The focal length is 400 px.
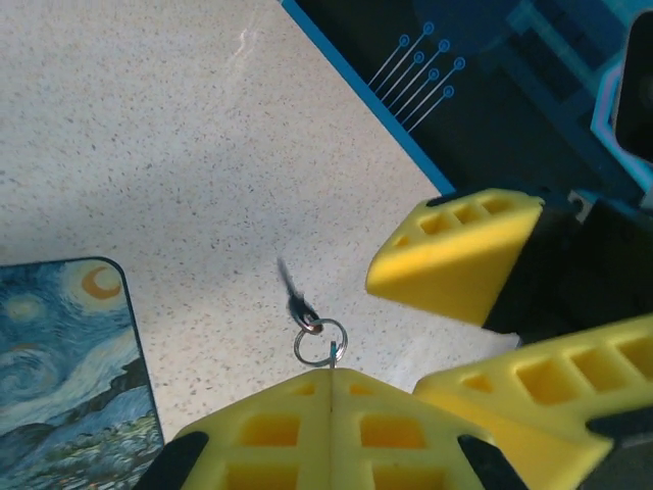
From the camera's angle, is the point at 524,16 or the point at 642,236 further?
the point at 524,16

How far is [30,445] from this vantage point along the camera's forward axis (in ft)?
0.571

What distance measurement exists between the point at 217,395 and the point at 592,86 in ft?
1.920

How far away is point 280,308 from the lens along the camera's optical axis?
1.207 feet

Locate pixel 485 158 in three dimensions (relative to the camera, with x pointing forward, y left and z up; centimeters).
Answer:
(63.7, -25.5, 13.8)

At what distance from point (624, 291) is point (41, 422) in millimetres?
241

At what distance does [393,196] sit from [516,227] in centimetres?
42.9

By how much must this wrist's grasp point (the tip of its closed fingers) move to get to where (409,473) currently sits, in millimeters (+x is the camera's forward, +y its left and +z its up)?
(-36, -11, 1)

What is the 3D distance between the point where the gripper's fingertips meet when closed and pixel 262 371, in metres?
0.252

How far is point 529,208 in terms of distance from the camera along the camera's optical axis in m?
0.134

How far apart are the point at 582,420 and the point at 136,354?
0.681ft

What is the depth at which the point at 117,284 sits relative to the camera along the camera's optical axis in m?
0.227

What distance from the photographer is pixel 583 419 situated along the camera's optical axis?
7.9 centimetres

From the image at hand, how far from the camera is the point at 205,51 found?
49.7cm

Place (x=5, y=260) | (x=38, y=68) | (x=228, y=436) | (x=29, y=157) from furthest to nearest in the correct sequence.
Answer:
(x=38, y=68), (x=29, y=157), (x=5, y=260), (x=228, y=436)

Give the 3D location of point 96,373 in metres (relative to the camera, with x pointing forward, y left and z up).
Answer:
(0.201, 0.117, -0.066)

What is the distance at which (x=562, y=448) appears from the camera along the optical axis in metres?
0.078

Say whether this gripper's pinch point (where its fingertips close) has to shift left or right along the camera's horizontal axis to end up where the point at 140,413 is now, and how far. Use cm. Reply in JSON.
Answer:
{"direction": "left", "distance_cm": 9.7}

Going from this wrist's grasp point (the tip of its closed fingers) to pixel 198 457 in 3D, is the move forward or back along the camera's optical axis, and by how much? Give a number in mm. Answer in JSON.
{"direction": "back", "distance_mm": 36}

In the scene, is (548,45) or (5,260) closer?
(5,260)

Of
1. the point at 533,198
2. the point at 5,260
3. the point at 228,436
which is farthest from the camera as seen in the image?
the point at 5,260

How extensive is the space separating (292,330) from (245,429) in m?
0.300

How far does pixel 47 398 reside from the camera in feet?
0.608

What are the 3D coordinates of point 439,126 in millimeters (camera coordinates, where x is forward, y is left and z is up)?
(660, -188, 197)

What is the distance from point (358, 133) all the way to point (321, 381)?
0.550 m

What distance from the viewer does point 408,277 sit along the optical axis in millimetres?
137
